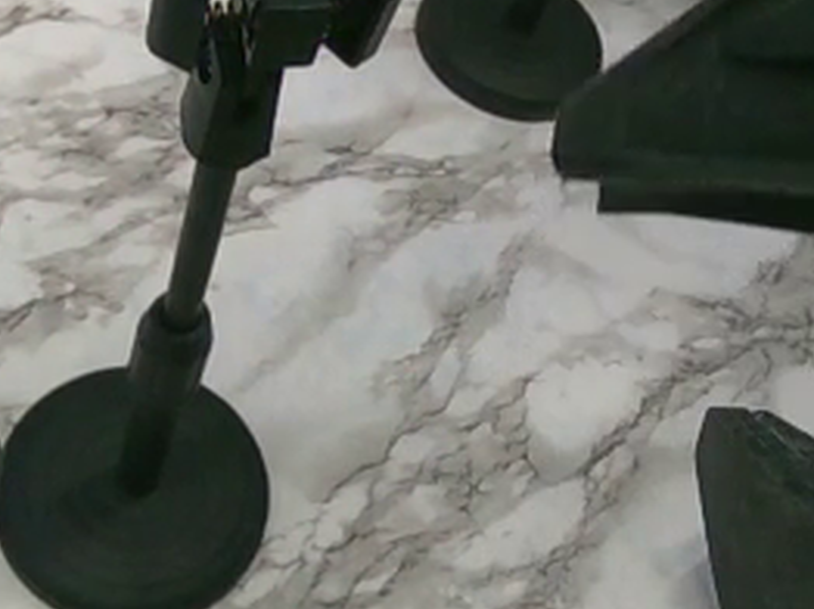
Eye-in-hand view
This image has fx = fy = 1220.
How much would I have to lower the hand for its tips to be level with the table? The tips are 34.7cm up.
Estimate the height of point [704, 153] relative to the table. Its height is 32.5cm.
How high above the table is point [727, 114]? It's 33.0cm up.
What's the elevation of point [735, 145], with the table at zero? It's 32.8cm up.
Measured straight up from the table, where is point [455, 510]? Its height is 0.0cm.
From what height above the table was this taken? It's 47.9cm up.
